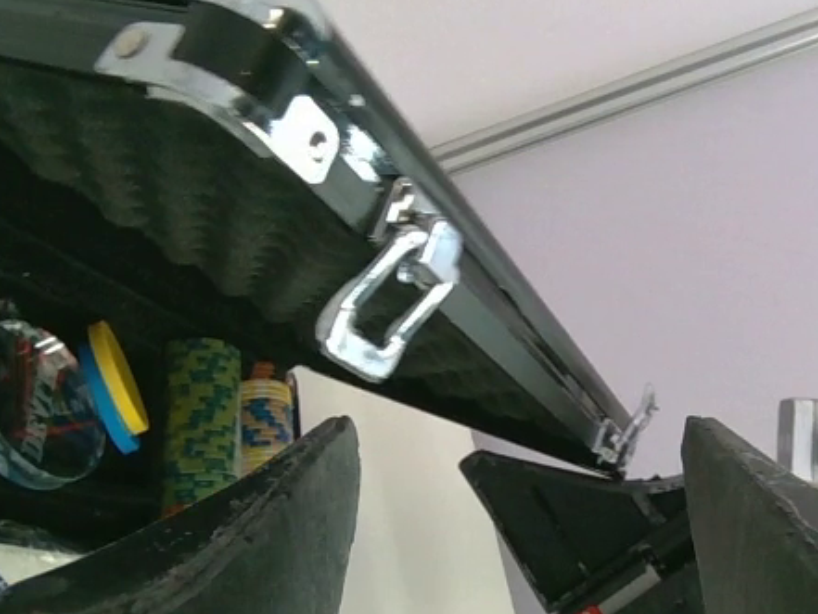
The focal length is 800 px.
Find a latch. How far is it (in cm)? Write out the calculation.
Location: (418, 236)
Edges: (349, 370), (435, 214)
Apparent size = √((435 - 349)² + (370 - 214)²) = 178 px
Real size ≈ 3.7 cm
Distance from the camera = focal length × real size / apparent size = 800 × 3.7 / 178 = 16.6 cm
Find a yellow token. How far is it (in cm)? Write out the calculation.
Location: (101, 338)
Edges: (95, 323), (141, 433)
Apparent size = √((141 - 95)² + (433 - 323)²) = 119 px
Real size ≈ 4.8 cm
Distance from the camera = focal length × real size / apparent size = 800 × 4.8 / 119 = 32.3 cm
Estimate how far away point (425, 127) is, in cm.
85.4
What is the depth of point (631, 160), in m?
0.877
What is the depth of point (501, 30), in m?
0.714
